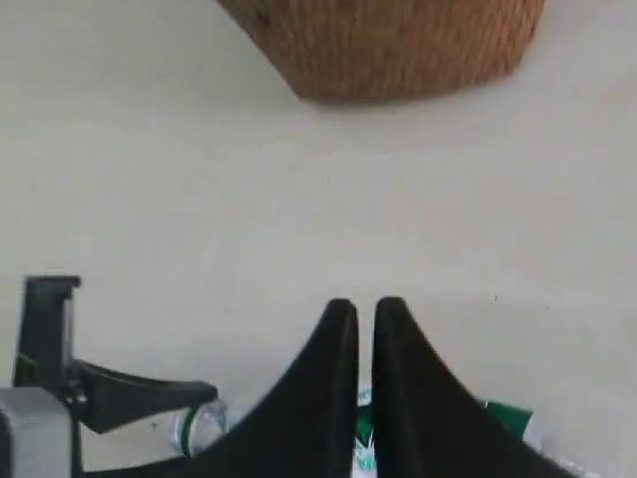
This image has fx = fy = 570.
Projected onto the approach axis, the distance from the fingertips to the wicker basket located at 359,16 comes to 20.2 centimeters.
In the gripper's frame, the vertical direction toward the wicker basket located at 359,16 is up.
